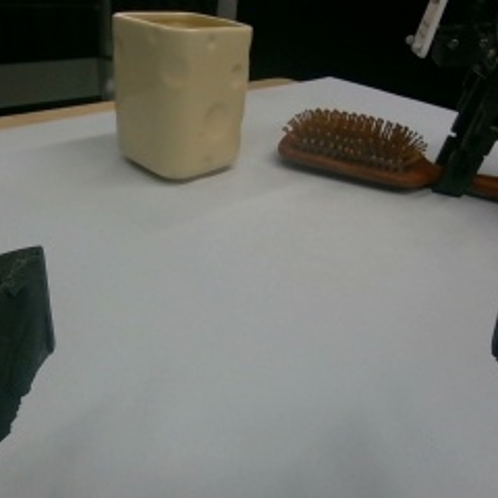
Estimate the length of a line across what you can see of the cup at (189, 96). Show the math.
Real size ≈ 10.1 cm
Endpoints: (115, 96), (245, 96)
Size in pixels = 245 − 115 = 130 px
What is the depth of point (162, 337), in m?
0.21
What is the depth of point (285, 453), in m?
0.17
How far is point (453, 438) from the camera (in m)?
0.18
